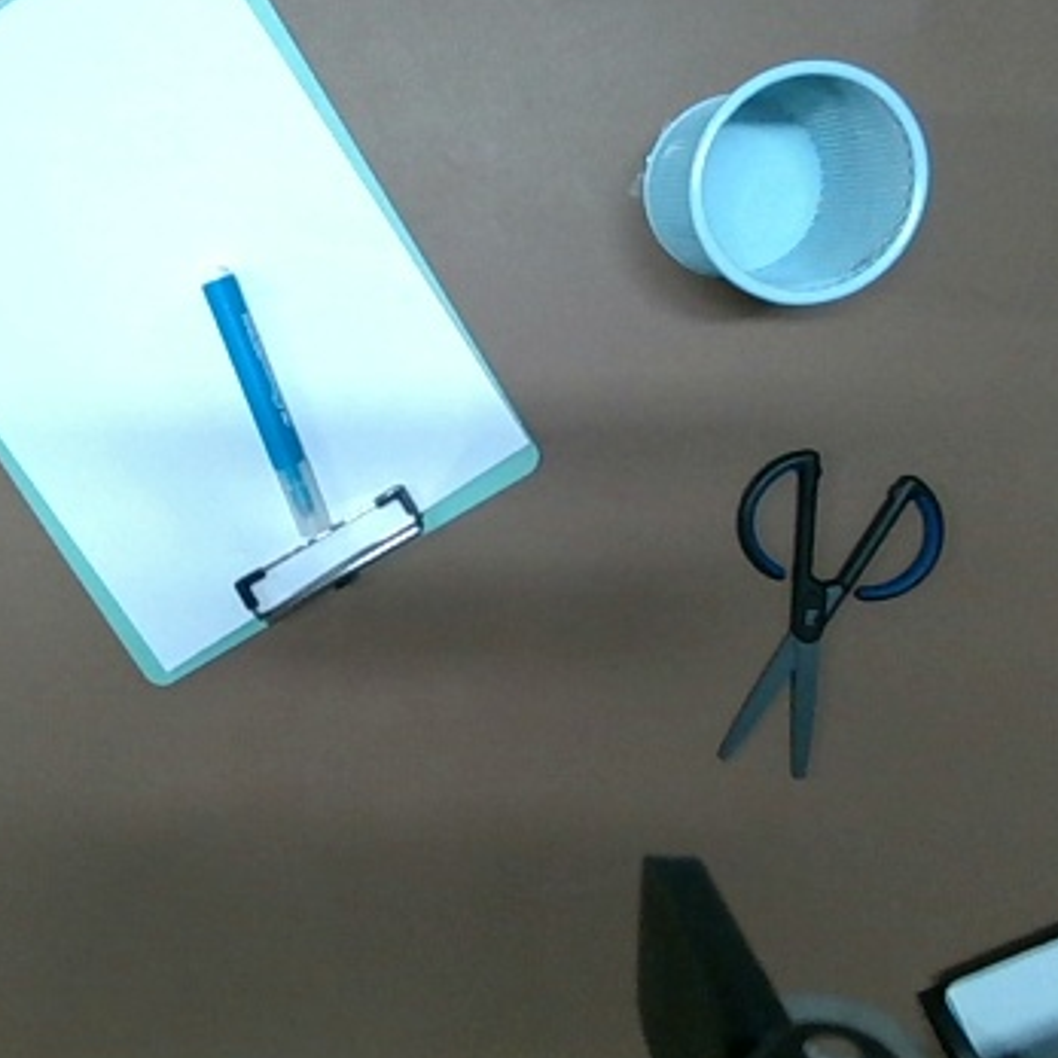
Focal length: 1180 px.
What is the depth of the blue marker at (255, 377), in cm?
55.4
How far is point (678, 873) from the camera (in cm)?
13.9
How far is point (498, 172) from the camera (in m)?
0.539
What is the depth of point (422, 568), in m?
0.573
